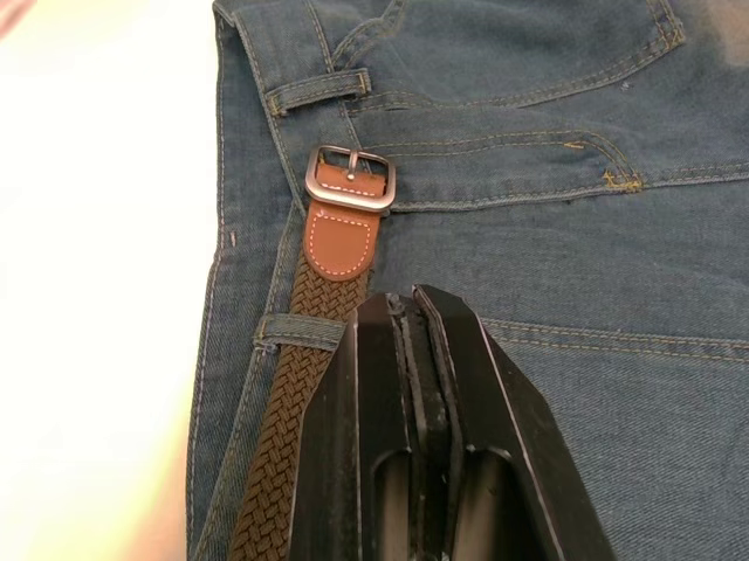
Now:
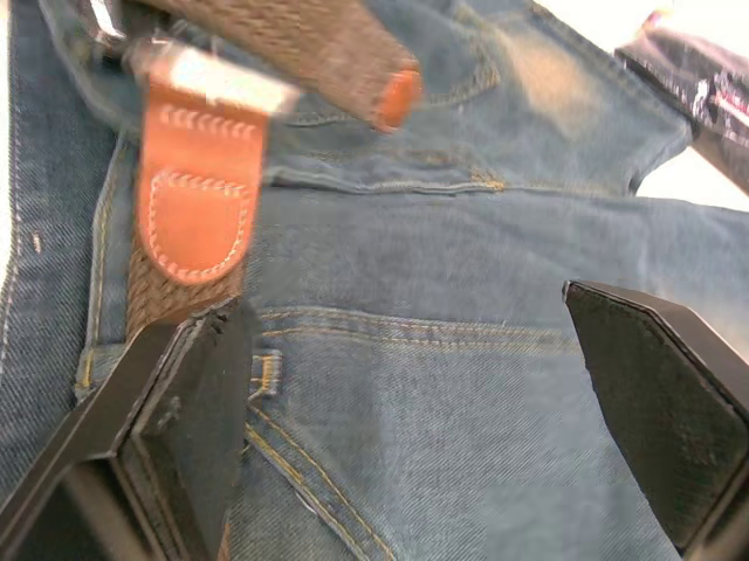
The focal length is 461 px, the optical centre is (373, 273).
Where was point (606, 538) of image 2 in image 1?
out of view
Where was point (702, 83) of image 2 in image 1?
out of view
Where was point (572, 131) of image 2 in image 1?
out of view
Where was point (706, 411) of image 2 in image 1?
on the gripper
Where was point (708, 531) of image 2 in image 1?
on the gripper
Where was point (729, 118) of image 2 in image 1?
out of view
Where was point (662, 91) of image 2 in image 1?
out of view
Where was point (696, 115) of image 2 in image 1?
out of view
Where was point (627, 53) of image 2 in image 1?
out of view
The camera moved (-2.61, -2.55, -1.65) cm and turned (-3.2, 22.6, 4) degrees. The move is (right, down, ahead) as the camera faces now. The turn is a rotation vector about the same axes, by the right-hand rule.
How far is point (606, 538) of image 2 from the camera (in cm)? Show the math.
Match in image 1: out of view, so can't triangulate
Depth ≈ 18.4 cm
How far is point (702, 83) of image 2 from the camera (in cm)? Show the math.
Match in image 1: out of view, so can't triangulate
Depth ≈ 44.3 cm
